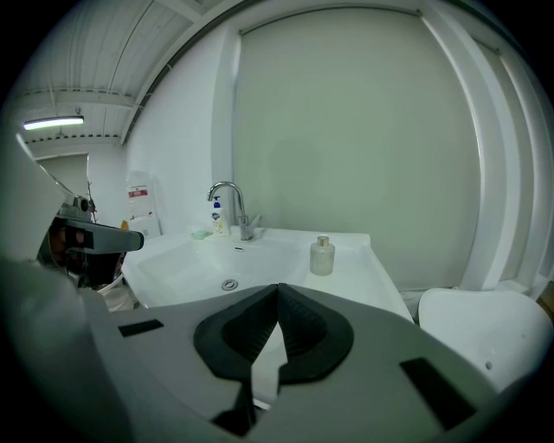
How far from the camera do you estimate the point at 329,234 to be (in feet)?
1.516

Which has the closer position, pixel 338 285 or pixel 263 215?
pixel 338 285

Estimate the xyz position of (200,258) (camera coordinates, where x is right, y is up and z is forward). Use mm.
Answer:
(-363, -177, 545)

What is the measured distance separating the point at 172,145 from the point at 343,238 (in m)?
1.138

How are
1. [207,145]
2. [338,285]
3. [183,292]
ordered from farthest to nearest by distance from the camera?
[207,145], [183,292], [338,285]

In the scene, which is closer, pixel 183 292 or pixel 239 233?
pixel 183 292

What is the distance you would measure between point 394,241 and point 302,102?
0.739 m

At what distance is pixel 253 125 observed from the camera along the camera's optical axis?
0.592 metres

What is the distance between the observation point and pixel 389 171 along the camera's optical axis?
1.328 ft

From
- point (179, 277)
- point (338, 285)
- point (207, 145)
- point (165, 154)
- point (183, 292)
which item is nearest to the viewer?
point (338, 285)

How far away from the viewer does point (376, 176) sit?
43.2cm

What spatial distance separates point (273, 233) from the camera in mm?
528

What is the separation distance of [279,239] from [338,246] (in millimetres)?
221

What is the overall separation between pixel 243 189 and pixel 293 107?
1.570 ft

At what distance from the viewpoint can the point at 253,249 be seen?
0.464m

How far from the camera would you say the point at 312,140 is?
0.506 m

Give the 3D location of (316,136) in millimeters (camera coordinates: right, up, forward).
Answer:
(163, 362, 493)

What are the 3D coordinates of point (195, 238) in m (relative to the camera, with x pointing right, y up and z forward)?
(-0.397, -0.086, 0.562)

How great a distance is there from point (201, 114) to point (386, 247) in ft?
3.699

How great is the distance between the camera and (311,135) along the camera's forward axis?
0.501 metres

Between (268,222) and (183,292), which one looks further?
(268,222)

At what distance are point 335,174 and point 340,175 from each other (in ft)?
0.071

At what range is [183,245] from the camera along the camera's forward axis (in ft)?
1.670
